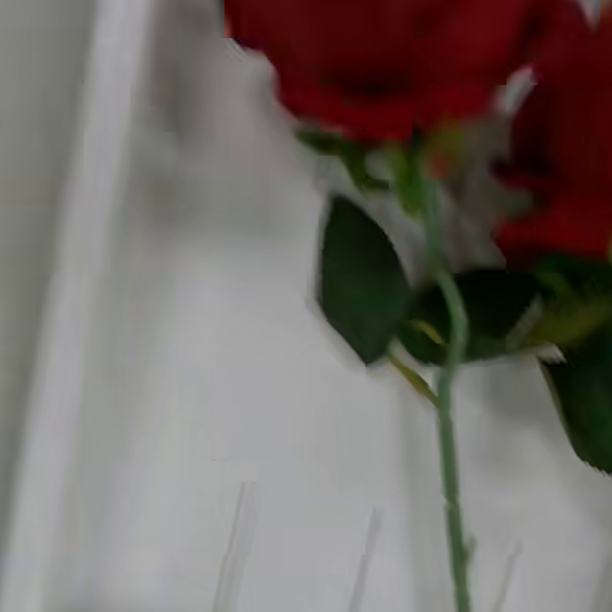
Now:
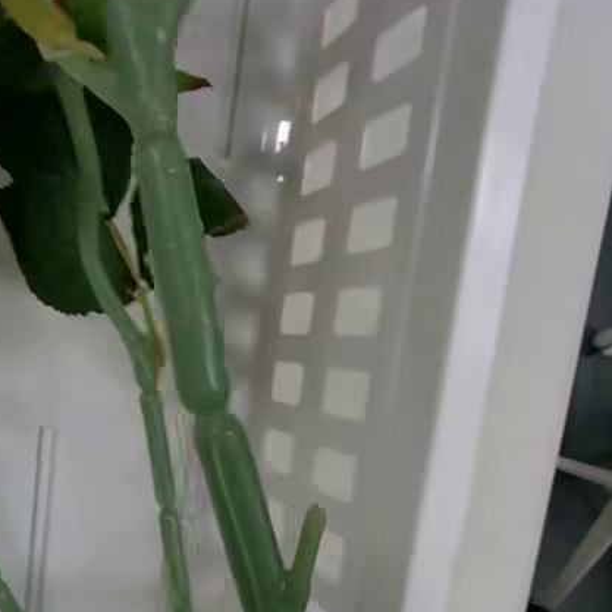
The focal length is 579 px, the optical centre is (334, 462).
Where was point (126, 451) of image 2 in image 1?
[571, 573]
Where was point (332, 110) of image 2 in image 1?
out of view
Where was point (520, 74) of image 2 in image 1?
out of view
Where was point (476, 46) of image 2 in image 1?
out of view
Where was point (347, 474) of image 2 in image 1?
out of view
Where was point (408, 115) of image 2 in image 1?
out of view
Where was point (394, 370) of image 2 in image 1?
out of view
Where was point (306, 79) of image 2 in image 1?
out of view
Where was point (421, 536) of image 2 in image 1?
out of view
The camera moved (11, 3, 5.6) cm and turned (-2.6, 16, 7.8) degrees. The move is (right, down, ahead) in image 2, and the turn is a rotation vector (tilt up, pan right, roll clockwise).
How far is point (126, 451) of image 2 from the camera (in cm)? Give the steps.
Match in image 1: (571, 573)
Lens distortion: small
With the camera's turn undone = (571, 573) rotated by (2.6, -16, -7.8) degrees = (407, 519)
Disparity in x = 407 - 126 = 281 px
Pixels from centre = 407 - 334 = 73 px
Depth = (focal length × move right - pixels from centre × move ahead) / disparity = (579 × 11 - 73 × 5.6) / 281 = (6369 - 408.8) / 281 = 5960.2 / 281 = 21.2 cm
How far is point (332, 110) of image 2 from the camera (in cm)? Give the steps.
Match in image 1: out of view, so can't triangulate
Depth ≈ 19.4 cm
